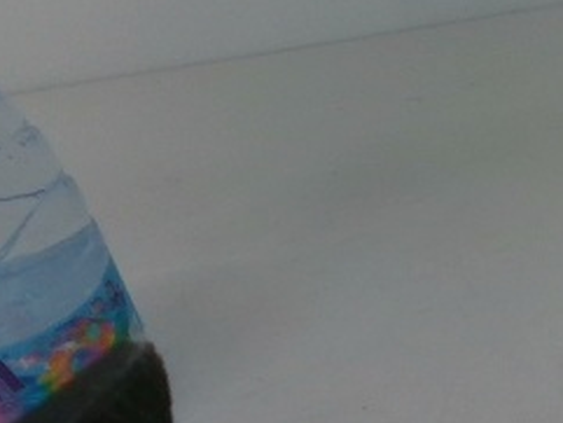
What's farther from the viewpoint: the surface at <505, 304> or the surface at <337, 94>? surface at <337, 94>
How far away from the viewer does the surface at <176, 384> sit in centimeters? 41.1
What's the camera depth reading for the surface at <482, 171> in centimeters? 48.7
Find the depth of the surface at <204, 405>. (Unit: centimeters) 39.7
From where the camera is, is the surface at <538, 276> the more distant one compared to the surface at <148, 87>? No.
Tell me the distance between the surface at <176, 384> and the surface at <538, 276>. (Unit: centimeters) 14.5
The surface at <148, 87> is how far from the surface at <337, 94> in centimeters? 13.1
